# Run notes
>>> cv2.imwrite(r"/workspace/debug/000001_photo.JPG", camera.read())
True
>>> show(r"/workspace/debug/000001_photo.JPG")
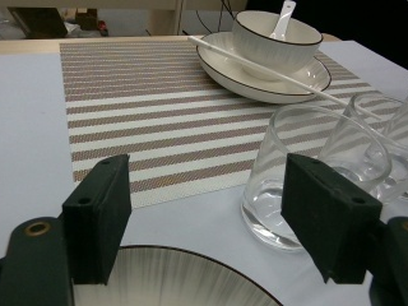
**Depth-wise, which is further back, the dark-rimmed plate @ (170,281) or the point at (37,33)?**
point at (37,33)

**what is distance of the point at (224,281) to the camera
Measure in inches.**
5.9

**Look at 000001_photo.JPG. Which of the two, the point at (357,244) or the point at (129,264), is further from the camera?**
point at (129,264)

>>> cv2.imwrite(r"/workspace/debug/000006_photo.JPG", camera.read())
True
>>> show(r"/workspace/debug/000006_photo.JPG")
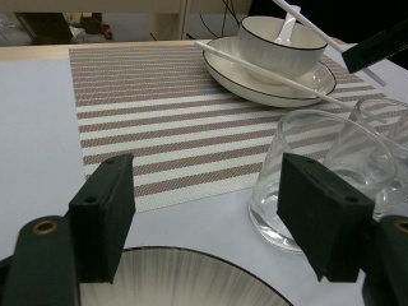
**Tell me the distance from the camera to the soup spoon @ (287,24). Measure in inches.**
15.8

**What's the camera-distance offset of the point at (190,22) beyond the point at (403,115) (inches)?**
82.0

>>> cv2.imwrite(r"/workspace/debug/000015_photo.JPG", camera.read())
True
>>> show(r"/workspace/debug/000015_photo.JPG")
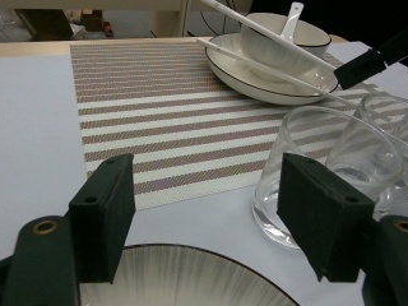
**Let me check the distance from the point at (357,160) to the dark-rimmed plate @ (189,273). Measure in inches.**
5.5

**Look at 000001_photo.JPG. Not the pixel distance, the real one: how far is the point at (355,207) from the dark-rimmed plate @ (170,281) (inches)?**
4.4

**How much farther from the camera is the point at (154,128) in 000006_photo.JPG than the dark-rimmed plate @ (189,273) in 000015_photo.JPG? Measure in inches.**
5.4

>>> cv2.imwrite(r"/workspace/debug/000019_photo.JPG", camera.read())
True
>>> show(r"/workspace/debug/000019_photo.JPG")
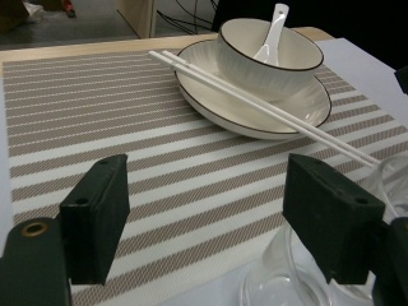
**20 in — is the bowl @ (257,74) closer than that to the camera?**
yes

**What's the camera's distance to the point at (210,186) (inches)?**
9.6

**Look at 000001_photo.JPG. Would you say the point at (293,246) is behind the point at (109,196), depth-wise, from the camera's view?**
yes

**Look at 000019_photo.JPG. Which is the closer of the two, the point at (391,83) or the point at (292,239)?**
point at (292,239)

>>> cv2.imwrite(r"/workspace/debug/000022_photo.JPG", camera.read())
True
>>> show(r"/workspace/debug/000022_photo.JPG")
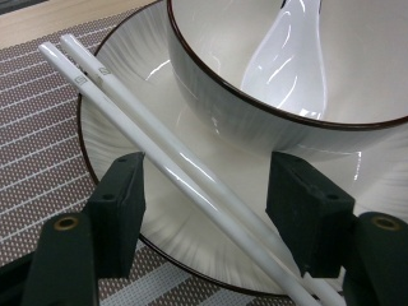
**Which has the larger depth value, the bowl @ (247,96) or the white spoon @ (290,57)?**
white spoon

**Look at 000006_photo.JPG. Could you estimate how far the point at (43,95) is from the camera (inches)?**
11.7

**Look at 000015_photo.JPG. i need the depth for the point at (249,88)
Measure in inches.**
12.9

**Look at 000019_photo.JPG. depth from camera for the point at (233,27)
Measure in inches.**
12.7

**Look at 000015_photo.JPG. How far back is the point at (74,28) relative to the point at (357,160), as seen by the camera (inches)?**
63.7

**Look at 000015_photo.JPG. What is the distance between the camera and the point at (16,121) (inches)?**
10.0

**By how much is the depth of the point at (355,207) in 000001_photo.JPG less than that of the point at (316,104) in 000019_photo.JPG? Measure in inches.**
10.4

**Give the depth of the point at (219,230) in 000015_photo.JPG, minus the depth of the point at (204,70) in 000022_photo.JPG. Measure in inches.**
4.9

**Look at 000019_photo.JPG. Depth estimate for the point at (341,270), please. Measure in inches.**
3.0

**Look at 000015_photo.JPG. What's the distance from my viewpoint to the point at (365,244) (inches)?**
2.8

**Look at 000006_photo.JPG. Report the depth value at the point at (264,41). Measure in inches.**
12.9

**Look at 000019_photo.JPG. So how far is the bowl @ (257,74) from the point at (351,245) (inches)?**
8.7

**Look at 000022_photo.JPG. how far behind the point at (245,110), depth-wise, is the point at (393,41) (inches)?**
1.7

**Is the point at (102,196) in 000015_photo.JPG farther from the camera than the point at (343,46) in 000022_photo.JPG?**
no

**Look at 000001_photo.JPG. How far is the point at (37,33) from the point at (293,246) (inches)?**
78.1

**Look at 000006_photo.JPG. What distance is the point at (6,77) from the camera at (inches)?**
12.2

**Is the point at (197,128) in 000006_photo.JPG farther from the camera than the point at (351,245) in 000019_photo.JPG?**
yes

